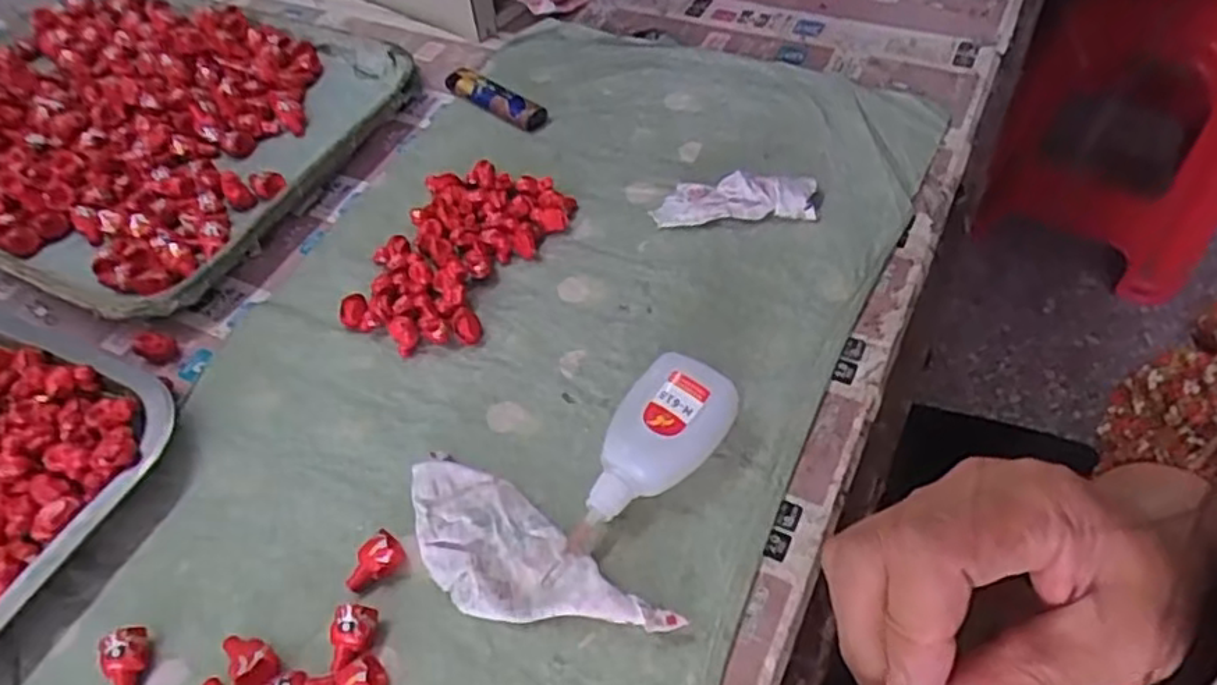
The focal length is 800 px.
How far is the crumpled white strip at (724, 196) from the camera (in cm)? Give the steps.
Endpoints: (650, 213), (815, 205)
Actual span ≈ 9.0 cm
Span in the image = √((815 − 650)² + (213 − 205)²) = 165 px
Depth = focal length × actual span ÷ span in the image = 800 × 9.0 ÷ 165 = 43.6 cm
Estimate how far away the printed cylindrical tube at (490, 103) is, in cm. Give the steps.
Endpoints: (448, 75), (545, 124)
Actual span ≈ 7.0 cm
Span in the image = √((545 − 448)² + (124 − 75)²) = 109 px
Depth = focal length × actual span ÷ span in the image = 800 × 7.0 ÷ 109 = 51.4 cm
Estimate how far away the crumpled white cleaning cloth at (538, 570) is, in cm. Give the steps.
Endpoints: (427, 460), (648, 631)
Actual span ≈ 11.4 cm
Span in the image = √((648 − 427)² + (631 − 460)²) = 279 px
Depth = focal length × actual span ÷ span in the image = 800 × 11.4 ÷ 279 = 32.7 cm
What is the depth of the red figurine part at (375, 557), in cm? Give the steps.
Endpoints: (345, 584), (399, 541)
Actual span ≈ 2.9 cm
Span in the image = √((399 − 345)² + (584 − 541)²) = 69 px
Depth = focal length × actual span ÷ span in the image = 800 × 2.9 ÷ 69 = 33.6 cm
